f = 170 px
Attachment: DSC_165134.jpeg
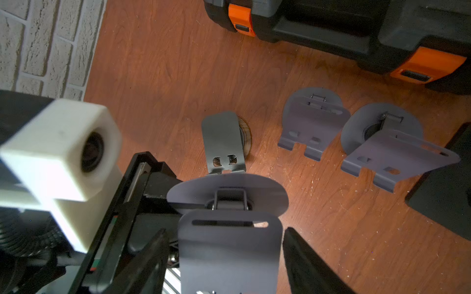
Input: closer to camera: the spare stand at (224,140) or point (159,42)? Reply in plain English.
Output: Of the two, the spare stand at (224,140) and point (159,42), the one nearest the camera is the spare stand at (224,140).
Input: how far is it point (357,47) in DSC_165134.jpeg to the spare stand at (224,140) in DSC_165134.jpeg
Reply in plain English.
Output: The segment joining point (357,47) in DSC_165134.jpeg and the spare stand at (224,140) in DSC_165134.jpeg has a length of 8.1 inches.
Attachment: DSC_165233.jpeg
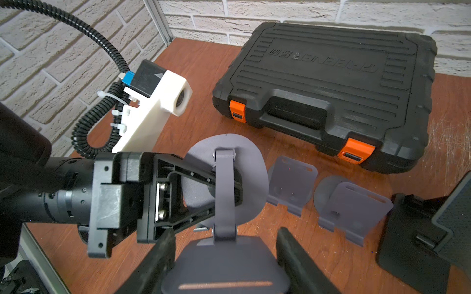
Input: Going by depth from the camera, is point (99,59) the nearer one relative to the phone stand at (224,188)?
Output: no
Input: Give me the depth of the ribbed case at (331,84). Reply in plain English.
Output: Measured from the camera, the ribbed case at (331,84) is 12.1 inches away.
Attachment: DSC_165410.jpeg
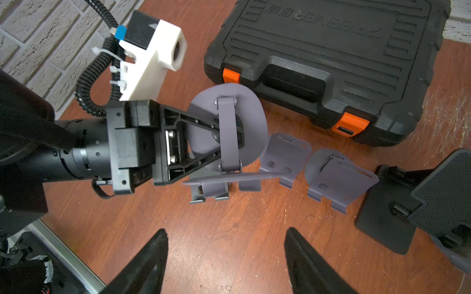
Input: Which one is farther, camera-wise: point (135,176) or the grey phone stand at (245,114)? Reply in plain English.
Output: In terms of distance to the camera, between point (135,176) and the grey phone stand at (245,114) the larger belongs to the grey phone stand at (245,114).
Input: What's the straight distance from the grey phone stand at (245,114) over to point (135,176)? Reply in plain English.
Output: Straight-line distance, the grey phone stand at (245,114) to point (135,176): 4.4 inches.
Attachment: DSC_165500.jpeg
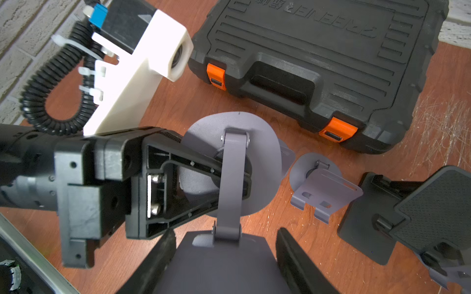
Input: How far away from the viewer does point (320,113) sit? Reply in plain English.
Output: In camera coordinates, point (320,113) has a depth of 9.4 inches.
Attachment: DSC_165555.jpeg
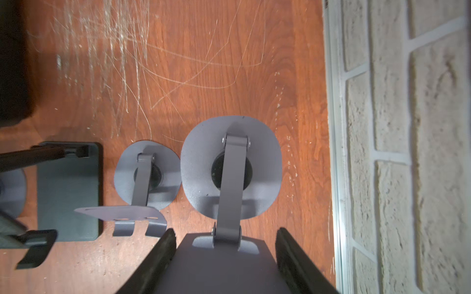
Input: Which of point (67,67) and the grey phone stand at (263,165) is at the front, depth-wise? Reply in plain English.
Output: Looking at point (67,67) and the grey phone stand at (263,165), what sits nearer the lens is the grey phone stand at (263,165).
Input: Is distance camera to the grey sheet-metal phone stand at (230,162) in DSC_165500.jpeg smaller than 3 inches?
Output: no
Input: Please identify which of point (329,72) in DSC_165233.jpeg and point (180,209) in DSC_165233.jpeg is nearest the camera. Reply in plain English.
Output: Between point (329,72) in DSC_165233.jpeg and point (180,209) in DSC_165233.jpeg, the one that comes first in depth is point (180,209) in DSC_165233.jpeg.
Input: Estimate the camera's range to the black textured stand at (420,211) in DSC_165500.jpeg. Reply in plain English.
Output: The depth of the black textured stand at (420,211) in DSC_165500.jpeg is 6.9 inches.
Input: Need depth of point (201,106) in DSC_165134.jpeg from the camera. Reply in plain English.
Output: Point (201,106) in DSC_165134.jpeg has a depth from the camera of 13.0 inches.
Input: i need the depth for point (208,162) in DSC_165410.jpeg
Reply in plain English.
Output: The camera is separated from point (208,162) in DSC_165410.jpeg by 6.2 inches.
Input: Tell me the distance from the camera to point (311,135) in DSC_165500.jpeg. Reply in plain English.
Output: The picture puts point (311,135) in DSC_165500.jpeg at a depth of 12.1 inches.
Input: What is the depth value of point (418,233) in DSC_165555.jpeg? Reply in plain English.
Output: In camera coordinates, point (418,233) in DSC_165555.jpeg has a depth of 7.2 inches.
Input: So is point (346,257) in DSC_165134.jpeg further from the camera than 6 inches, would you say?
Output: yes
